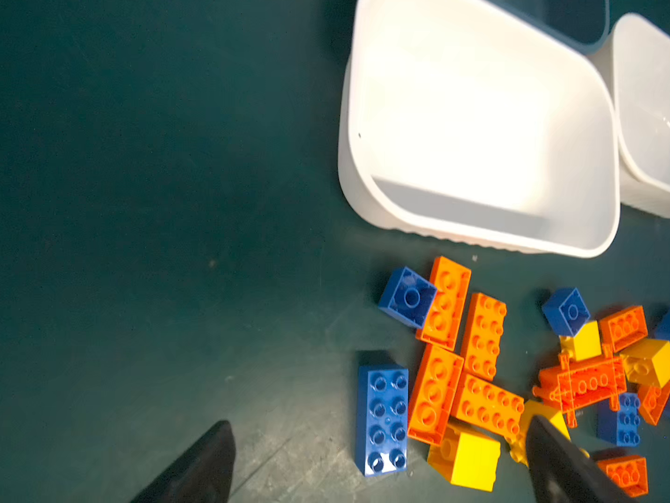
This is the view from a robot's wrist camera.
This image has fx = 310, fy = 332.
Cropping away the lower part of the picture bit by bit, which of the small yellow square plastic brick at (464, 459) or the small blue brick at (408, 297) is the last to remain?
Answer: the small blue brick
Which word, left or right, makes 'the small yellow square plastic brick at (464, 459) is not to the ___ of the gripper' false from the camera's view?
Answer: right
